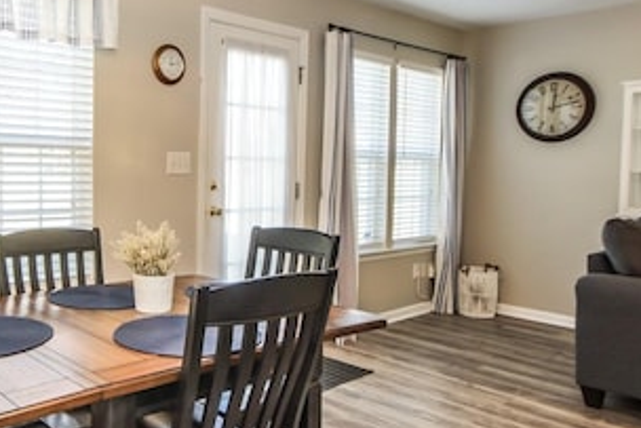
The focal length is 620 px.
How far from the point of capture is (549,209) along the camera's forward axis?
5530mm

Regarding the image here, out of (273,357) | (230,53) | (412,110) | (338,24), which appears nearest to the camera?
(273,357)

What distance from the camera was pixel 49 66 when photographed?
274 cm

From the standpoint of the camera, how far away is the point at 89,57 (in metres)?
2.90

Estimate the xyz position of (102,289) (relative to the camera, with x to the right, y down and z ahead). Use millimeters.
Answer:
(-814, 283, 2190)

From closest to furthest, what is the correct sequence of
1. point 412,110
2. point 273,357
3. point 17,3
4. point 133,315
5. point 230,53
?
point 273,357 < point 133,315 < point 17,3 < point 230,53 < point 412,110

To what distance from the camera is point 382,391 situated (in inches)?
144

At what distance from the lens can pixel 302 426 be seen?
1870mm

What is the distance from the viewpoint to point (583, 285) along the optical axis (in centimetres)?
362

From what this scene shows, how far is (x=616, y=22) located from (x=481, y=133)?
1.30m

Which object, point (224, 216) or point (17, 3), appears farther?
point (224, 216)

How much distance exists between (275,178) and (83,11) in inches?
68.9

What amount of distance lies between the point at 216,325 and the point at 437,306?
453 cm

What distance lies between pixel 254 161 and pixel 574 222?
111 inches

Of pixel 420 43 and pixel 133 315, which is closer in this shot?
pixel 133 315

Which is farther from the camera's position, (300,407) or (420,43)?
(420,43)

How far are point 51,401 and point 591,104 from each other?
4.97 meters

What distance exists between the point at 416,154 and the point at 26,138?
3507mm

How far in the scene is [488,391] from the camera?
3799 mm

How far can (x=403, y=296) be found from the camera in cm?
545

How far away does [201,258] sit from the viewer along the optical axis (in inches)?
143

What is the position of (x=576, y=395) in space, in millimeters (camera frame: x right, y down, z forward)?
(1354, 989, 3843)

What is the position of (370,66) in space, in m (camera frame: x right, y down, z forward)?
(0.34, -1.14, 4.84)
